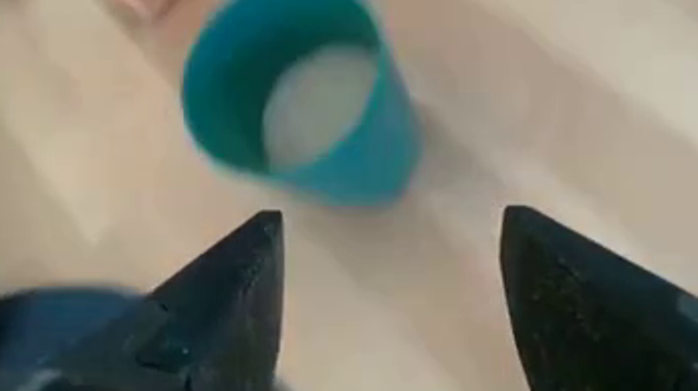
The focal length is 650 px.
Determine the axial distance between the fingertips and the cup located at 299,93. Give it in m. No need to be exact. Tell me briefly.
Around 0.18 metres forward.
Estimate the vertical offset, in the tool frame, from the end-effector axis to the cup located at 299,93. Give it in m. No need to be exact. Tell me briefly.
It's 0.03 metres down.
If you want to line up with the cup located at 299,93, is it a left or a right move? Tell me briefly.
Should be left.
